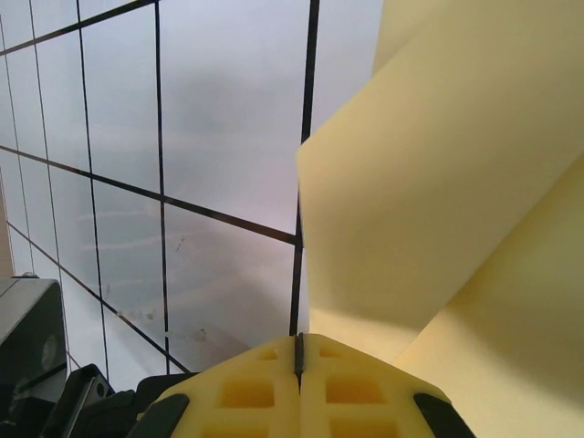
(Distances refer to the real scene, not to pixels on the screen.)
<question>The spot at (x=60, y=99) to the spot at (x=470, y=328), how far?</question>
<answer>Roughly 321 mm.</answer>
<question>Camera distance of the spot at (x=534, y=67)?</question>
<answer>Roughly 78 mm.</answer>
<question>Compare the depth of the spot at (x=499, y=72) and the spot at (x=294, y=151). Which is farther?</question>
<answer>The spot at (x=294, y=151).</answer>
<question>In this picture, how far from the camera is the spot at (x=473, y=268)?</question>
<answer>Roughly 95 mm.</answer>
<question>Quick one: depth of the spot at (x=550, y=165)?</question>
<answer>Roughly 80 mm.</answer>
<question>Who's closer to the camera, the spot at (x=60, y=99) or the spot at (x=470, y=328)?</question>
<answer>The spot at (x=470, y=328).</answer>
<question>Distance between the spot at (x=550, y=165) and the spot at (x=534, y=67) please</question>
<answer>Roughly 22 mm.</answer>
